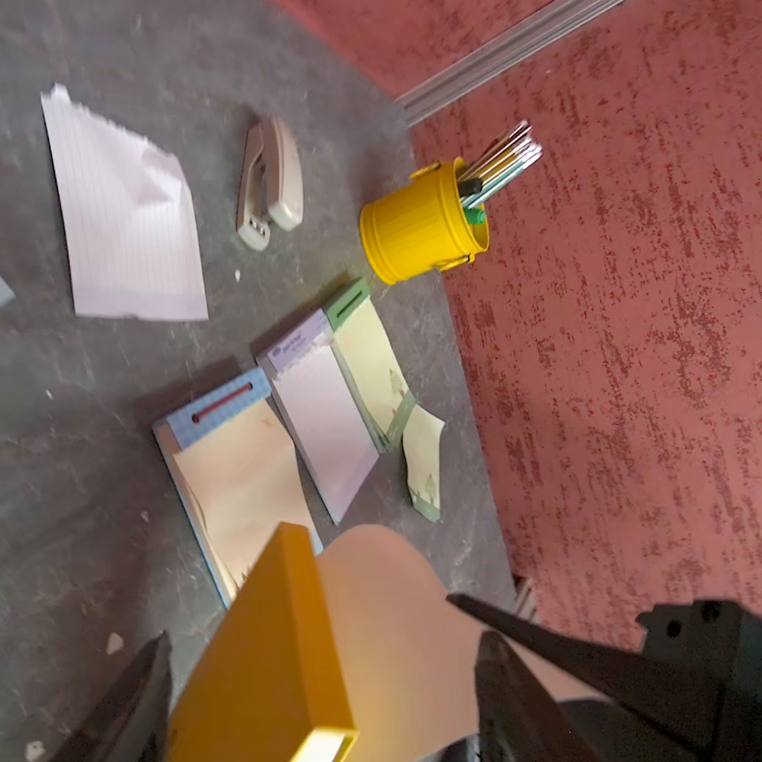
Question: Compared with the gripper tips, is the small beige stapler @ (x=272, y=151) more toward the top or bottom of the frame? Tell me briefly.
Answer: The small beige stapler @ (x=272, y=151) is nearer the top of the frame than the gripper tips.

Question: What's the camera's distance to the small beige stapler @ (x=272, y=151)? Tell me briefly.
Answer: Roughly 39.5 centimeters.

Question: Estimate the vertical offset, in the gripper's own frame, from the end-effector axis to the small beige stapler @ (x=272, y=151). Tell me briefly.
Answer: Target offset 6.1 centimeters up.

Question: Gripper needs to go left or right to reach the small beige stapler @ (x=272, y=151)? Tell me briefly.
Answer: Looks like left.

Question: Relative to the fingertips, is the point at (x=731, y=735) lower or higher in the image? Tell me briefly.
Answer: The point at (x=731, y=735) is lower in the image.

